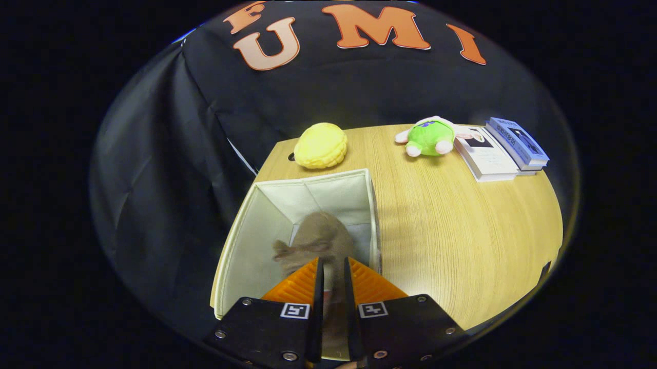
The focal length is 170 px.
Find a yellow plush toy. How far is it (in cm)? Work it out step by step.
Pixel: (321, 145)
Endpoints: (295, 146), (347, 146)
Span in pixels = 347 − 295 = 52 px
Real span ≈ 14.1 cm
Depth = focal length × real span ÷ span in pixels = 170 × 14.1 ÷ 52 = 46.1 cm
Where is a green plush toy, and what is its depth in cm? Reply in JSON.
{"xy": [428, 137], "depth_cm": 34.5}
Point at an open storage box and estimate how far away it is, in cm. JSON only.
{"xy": [246, 240], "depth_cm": 22.2}
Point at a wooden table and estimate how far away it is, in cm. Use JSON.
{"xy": [462, 240], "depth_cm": 25.0}
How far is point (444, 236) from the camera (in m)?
0.27
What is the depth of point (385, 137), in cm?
52.0
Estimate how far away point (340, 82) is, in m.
0.52
